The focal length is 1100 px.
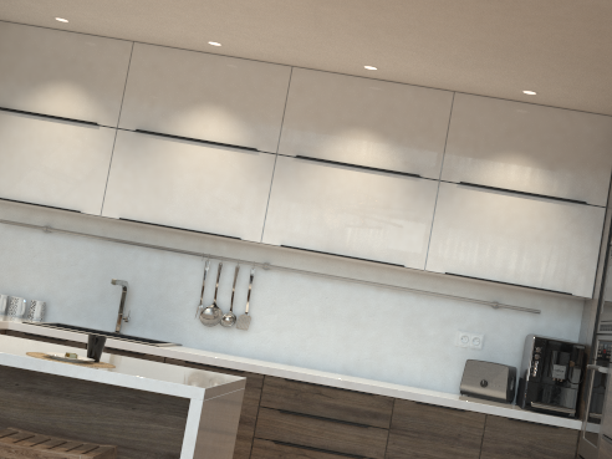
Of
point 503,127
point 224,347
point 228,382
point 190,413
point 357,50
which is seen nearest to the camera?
point 190,413

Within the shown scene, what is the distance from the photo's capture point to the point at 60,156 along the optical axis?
591 centimetres

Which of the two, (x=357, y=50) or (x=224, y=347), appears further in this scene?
(x=224, y=347)

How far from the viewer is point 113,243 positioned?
20.2 feet

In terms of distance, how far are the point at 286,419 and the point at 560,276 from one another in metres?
1.56

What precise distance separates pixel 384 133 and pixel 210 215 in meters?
1.00

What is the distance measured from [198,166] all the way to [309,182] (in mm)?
589

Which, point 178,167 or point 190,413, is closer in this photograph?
point 190,413

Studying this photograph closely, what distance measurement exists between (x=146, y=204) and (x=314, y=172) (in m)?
0.90

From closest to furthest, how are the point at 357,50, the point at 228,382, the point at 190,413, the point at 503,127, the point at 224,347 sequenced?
1. the point at 190,413
2. the point at 228,382
3. the point at 357,50
4. the point at 503,127
5. the point at 224,347

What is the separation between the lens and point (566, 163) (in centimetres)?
560

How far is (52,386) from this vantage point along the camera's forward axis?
12.8 feet

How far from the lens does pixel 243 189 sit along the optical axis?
5.78 m

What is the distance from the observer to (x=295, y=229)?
18.8ft

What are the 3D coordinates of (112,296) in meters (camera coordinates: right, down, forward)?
(-1.06, 0.37, 6.14)

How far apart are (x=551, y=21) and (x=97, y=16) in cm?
239

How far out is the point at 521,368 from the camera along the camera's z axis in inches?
226

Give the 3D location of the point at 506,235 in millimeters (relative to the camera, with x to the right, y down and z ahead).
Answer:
(1029, 32, 5601)

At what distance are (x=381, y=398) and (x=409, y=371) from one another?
608mm

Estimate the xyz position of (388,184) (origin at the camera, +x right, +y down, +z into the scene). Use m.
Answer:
(0.43, -0.23, 5.69)

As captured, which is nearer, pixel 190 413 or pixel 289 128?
pixel 190 413

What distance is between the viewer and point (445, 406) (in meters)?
5.28

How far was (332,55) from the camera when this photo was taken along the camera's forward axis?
541cm
